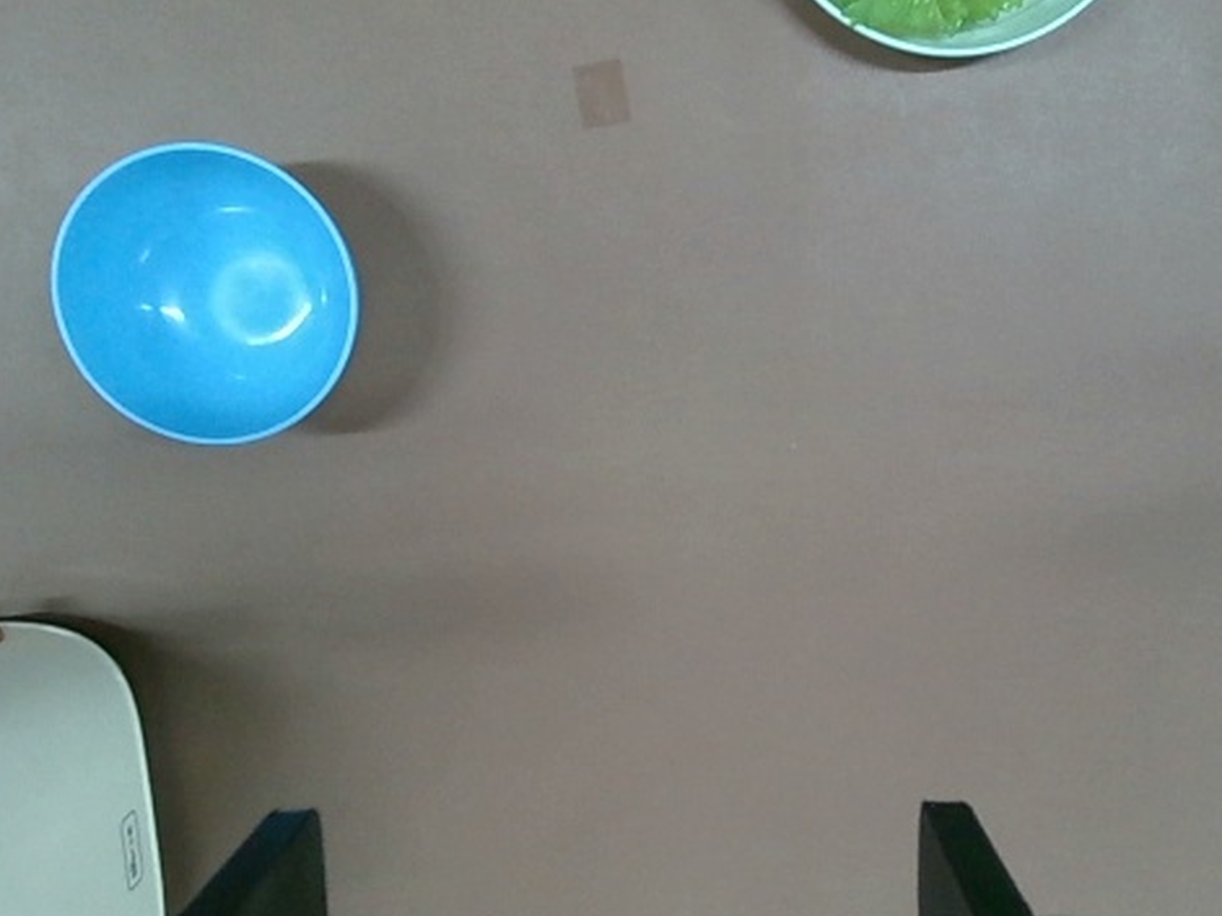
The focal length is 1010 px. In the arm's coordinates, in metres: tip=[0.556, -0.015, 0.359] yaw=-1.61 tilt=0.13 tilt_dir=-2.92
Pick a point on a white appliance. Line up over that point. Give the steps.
White appliance: at (3, 834)
Spot straight below the gripper: (646, 417)
Gap right in the image: about -0.284 m
Gap up in the image: about -0.156 m
Image right, in the arm's axes = (cos(yaw), sin(yaw)) = (cos(-1.61), sin(-1.61)) = (-0.039, -0.999)
Image up, in the arm's axes = (-sin(yaw), cos(yaw)) = (0.999, -0.039)
Move = gap right * image right + gap up * image up = -0.284 * (-0.039, -0.999) + (-0.156) * (0.999, -0.039) = (-0.145, 0.290) m
Goal = tip + move = (0.556, -0.015) + (-0.145, 0.290) = (0.411, 0.275) m
Distance to move = sqrt((-0.145)^2 + 0.290^2) = 0.324 m
Lined up before moving (within 0.02 m)? 0.324 >= 0.02, so no
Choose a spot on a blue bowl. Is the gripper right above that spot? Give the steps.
Blue bowl: at (206, 291)
Spot straight below the gripper: (646, 417)
Gap right in the image: about -0.218 m
Gap up in the image: about 0.071 m
Image right, in the arm's axes = (cos(yaw), sin(yaw)) = (cos(-1.61), sin(-1.61)) = (-0.039, -0.999)
Image up, in the arm's axes = (-sin(yaw), cos(yaw)) = (0.999, -0.039)
Move = gap right * image right + gap up * image up = -0.218 * (-0.039, -0.999) + 0.071 * (0.999, -0.039) = (0.079, 0.215) m
Goal = tip + move = (0.556, -0.015) + (0.079, 0.215) = (0.635, 0.200) m
Distance to move = sqrt(0.079^2 + 0.215^2) = 0.229 m
Lined up (within 0.02 m)? 0.229 >= 0.02, so no
